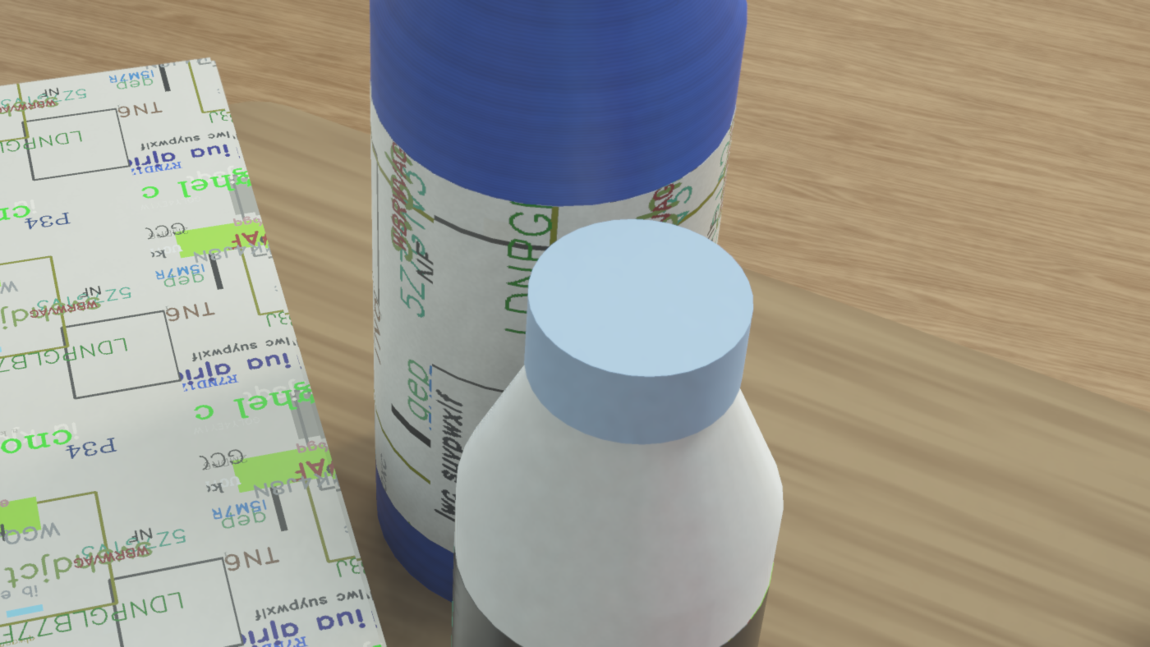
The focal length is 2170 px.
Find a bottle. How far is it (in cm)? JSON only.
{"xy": [621, 457], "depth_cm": 29.0}
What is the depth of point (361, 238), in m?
0.480
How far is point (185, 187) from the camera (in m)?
0.448
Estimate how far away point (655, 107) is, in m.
0.326
